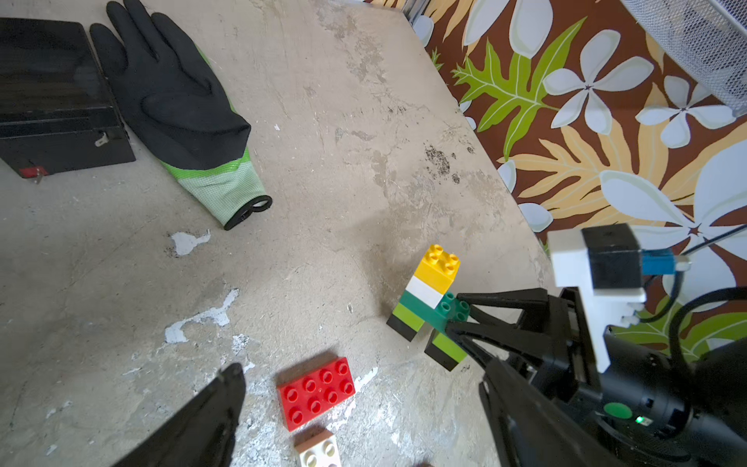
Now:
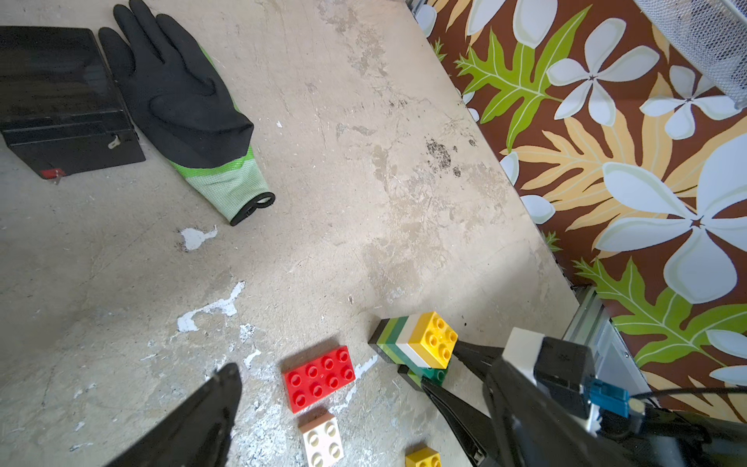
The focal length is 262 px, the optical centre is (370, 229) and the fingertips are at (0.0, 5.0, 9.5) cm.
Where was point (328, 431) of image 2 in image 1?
[327, 450]
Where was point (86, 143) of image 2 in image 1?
[71, 140]
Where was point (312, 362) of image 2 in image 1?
[310, 375]
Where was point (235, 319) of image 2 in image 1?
[228, 329]
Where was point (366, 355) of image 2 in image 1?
[366, 367]
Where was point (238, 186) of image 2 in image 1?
[233, 188]
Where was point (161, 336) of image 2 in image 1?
[147, 347]
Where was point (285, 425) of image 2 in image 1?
[280, 444]
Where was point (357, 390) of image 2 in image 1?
[357, 405]
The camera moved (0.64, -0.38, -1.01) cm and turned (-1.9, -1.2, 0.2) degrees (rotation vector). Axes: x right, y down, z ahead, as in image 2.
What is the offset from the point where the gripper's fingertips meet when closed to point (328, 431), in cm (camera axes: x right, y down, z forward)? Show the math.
Match in image 1: (327, 450)
Lens distortion: small
With the camera's turn undone = (327, 450) rotated by (1.9, 1.2, -0.2) degrees = (334, 435)
Shift in x = 334 - 328 = 6 px, too small to triangulate
Depth ~ 23.5 cm
Right of the camera ~ -3.7 cm
Down from the camera ~ 17.0 cm
Offset = (right, down, depth) - fingertips = (-3.7, 17.0, 23.5) - (0.0, 5.0, 9.5) = (-3.7, 12.0, 14.0) cm
Between the fingers? no
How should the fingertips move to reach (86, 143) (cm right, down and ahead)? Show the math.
Match in image 1: (71, 140)
Lens distortion: small, but non-square pixels can throw off triangulation
Depth ~ 20.2 cm
Right of the camera ~ -21.9 cm
Down from the camera ~ -6.2 cm
Offset = (right, down, depth) - fingertips = (-21.9, -6.2, 20.2) - (0.0, 5.0, 9.5) = (-21.9, -11.2, 10.7) cm
Between the fingers? no
